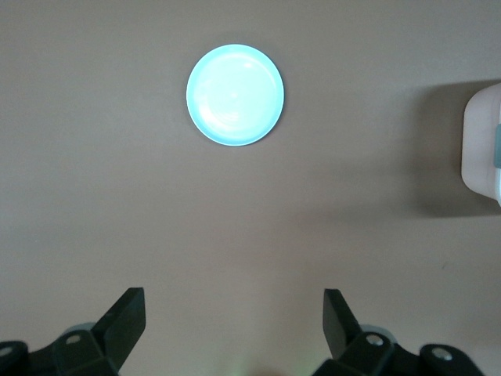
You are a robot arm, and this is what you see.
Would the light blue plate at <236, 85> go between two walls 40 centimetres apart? Yes.
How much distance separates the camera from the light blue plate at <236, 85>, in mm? 579 millimetres.
